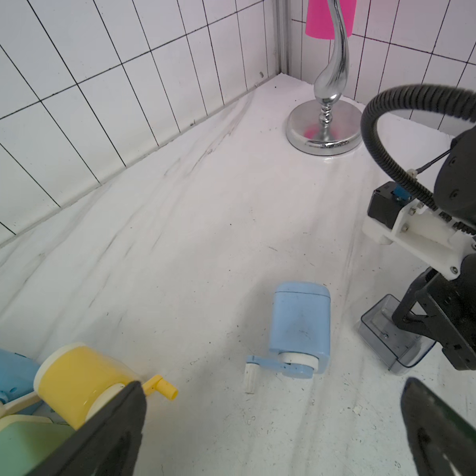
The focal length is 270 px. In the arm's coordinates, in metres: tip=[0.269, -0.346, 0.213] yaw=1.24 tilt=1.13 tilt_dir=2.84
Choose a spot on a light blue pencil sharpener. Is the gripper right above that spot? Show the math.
Light blue pencil sharpener: at (300, 322)
Going straight down, the gripper lands at: (276, 435)
Offset right in the image ≈ 0.024 m
Offset up in the image ≈ 0.069 m
Image right, in the arm's axes = (cos(yaw), sin(yaw)) = (cos(1.24), sin(1.24)) = (0.325, 0.946)
Image up, in the arm's axes = (-sin(yaw), cos(yaw)) = (-0.946, 0.325)
Move = offset right × image right + offset up × image up = 0.024 × (0.325, 0.946) + 0.069 × (-0.946, 0.325) = (-0.057, 0.045) m
New position = tip + move = (0.269, -0.346) + (-0.057, 0.045) = (0.212, -0.301) m
Length of the move = √((-0.057)² + 0.045²) = 0.073 m
Lined up (within 0.02 m)? 0.073 ≥ 0.02, so no
